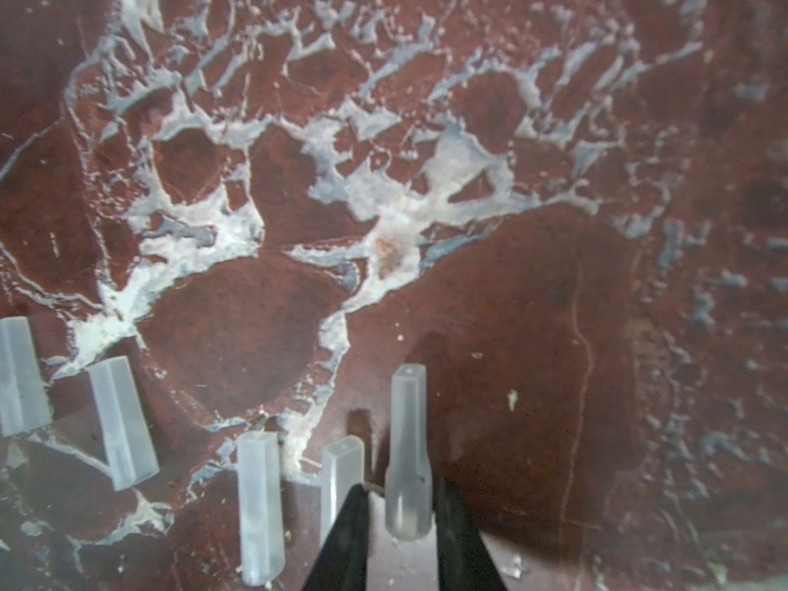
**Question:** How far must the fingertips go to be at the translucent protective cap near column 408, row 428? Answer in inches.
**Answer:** 0.9 in.

